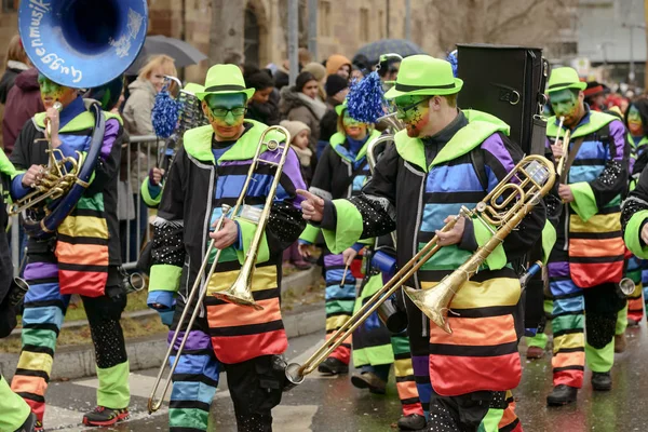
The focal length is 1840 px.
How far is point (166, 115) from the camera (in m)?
11.521
